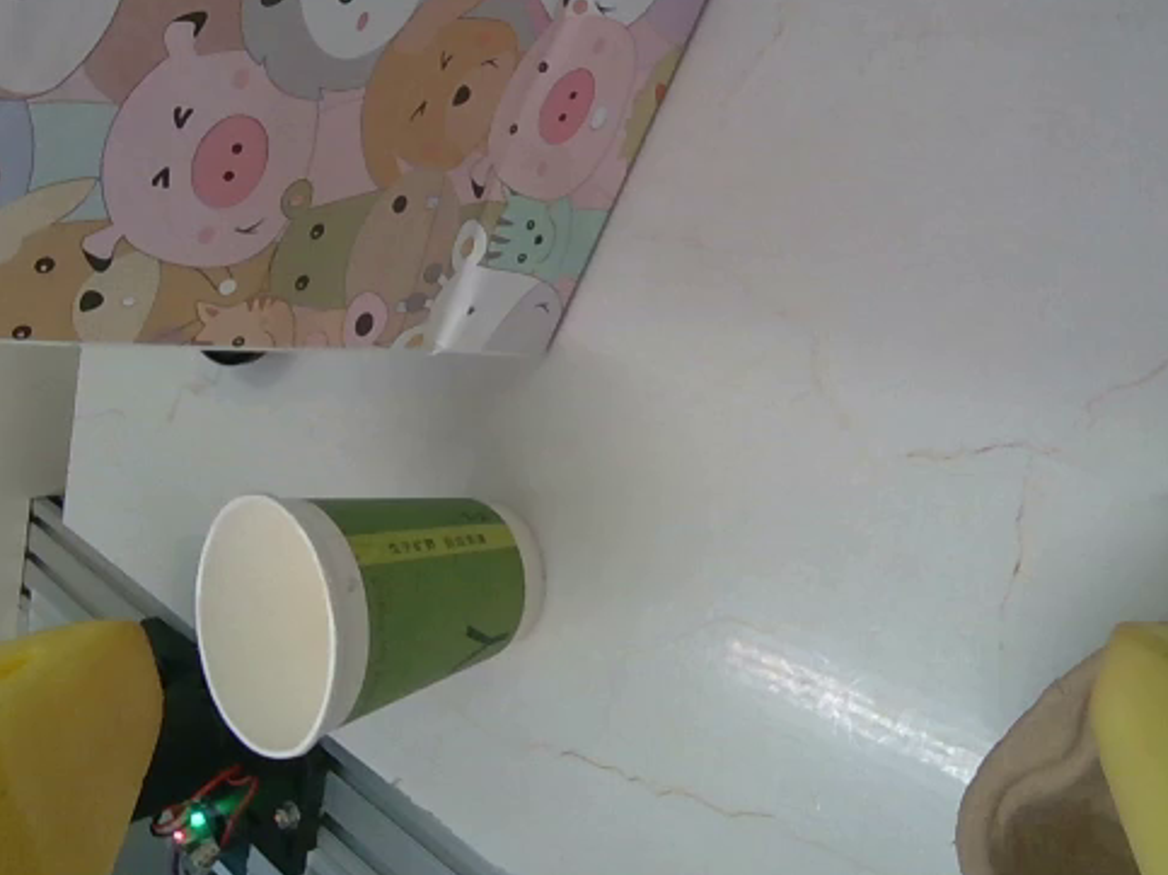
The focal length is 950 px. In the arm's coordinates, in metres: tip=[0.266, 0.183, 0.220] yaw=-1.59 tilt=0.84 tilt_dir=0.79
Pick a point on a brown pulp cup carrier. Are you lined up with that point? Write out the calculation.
Brown pulp cup carrier: pixel (1038, 837)
Where the gripper would land, going straight down: (1109, 501)
Gap right in the picture: about -0.012 m
Gap up in the picture: about -0.081 m
Picture right, in the arm's axes = (cos(yaw), sin(yaw)) = (cos(-1.59), sin(-1.59)) = (-0.019, -1.000)
Picture up, in the arm's axes = (-sin(yaw), cos(yaw)) = (1.000, -0.019)
Move = gap right * picture right + gap up * picture up = -0.012 * (-0.019, -1.000) + (-0.081) * (1.000, -0.019) = (-0.081, 0.014) m
New position = tip + move = (0.266, 0.183) + (-0.081, 0.014) = (0.185, 0.197) m
Length of the move = sqrt((-0.081)^2 + 0.014^2) = 0.082 m
Lined up (within 0.02 m)? 0.082 >= 0.02, so no
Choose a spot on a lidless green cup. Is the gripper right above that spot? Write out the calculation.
Lidless green cup: pixel (339, 607)
Where the gripper would land, going straight down: (1109, 501)
Gap right in the picture: about -0.199 m
Gap up in the picture: about -0.039 m
Picture right, in the arm's axes = (cos(yaw), sin(yaw)) = (cos(-1.59), sin(-1.59)) = (-0.019, -1.000)
Picture up, in the arm's axes = (-sin(yaw), cos(yaw)) = (1.000, -0.019)
Move = gap right * picture right + gap up * picture up = -0.199 * (-0.019, -1.000) + (-0.039) * (1.000, -0.019) = (-0.035, 0.200) m
New position = tip + move = (0.266, 0.183) + (-0.035, 0.200) = (0.231, 0.383) m
Length of the move = sqrt((-0.035)^2 + 0.200^2) = 0.203 m
Lined up (within 0.02 m)? 0.203 >= 0.02, so no
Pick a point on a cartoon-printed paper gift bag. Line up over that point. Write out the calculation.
Cartoon-printed paper gift bag: pixel (269, 47)
Where the gripper would land, going straight down: (1109, 501)
Gap right in the picture: about -0.156 m
Gap up in the picture: about 0.115 m
Picture right, in the arm's axes = (cos(yaw), sin(yaw)) = (cos(-1.59), sin(-1.59)) = (-0.019, -1.000)
Picture up, in the arm's axes = (-sin(yaw), cos(yaw)) = (1.000, -0.019)
Move = gap right * picture right + gap up * picture up = -0.156 * (-0.019, -1.000) + 0.115 * (1.000, -0.019) = (0.118, 0.154) m
New position = tip + move = (0.266, 0.183) + (0.118, 0.154) = (0.384, 0.337) m
Length of the move = sqrt(0.118^2 + 0.154^2) = 0.194 m
Lined up before the move (within 0.02 m)? 0.194 >= 0.02, so no
